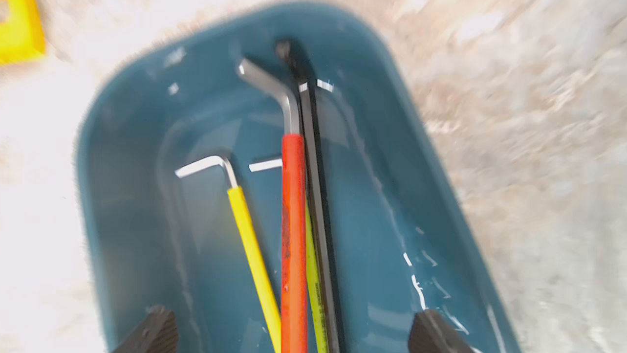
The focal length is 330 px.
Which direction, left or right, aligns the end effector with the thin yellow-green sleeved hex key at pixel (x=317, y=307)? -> That's right.
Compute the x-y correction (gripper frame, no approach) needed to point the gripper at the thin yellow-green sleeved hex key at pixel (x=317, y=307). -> Move the gripper 0.013 m to the right and 0.086 m down.
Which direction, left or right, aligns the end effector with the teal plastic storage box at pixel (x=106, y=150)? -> That's left.
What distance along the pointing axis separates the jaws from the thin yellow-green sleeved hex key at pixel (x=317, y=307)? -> 0.068 m.
